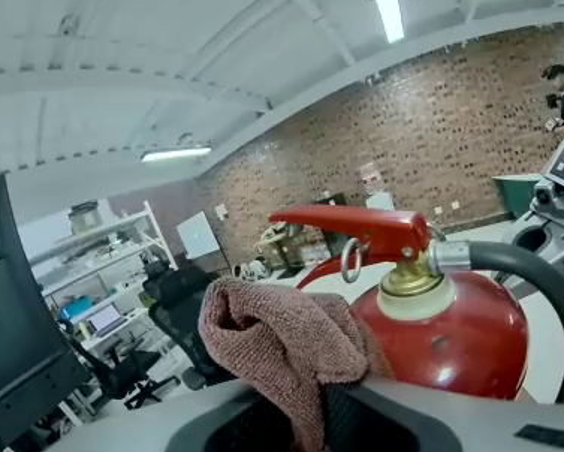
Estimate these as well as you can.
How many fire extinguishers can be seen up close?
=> Just one
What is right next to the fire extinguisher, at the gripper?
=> A brownish-pink cloth is next to the fire extinguisher.
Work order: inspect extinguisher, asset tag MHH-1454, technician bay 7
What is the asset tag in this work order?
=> MHH-1454
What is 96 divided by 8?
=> It's 12
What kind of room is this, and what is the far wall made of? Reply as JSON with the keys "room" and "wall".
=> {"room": "office or workshop", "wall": "brick"}
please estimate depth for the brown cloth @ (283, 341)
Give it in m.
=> 0.08
